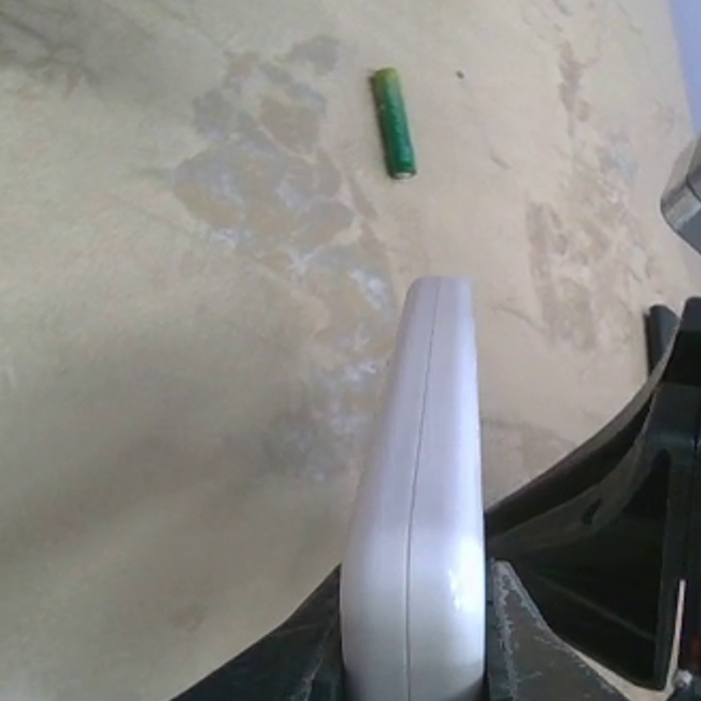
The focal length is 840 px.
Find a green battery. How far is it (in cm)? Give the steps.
Position in the image: (387, 92)
Opposite edges: (383, 69), (404, 178)
Apparent span = √((404 - 383)² + (178 - 69)²) = 111 px
Physical span ≈ 4.5 cm
Distance = focal length · physical span / apparent span = 840 · 4.5 / 111 = 34.1 cm
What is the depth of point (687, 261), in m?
0.69
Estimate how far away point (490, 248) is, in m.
0.40
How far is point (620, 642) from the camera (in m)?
0.25
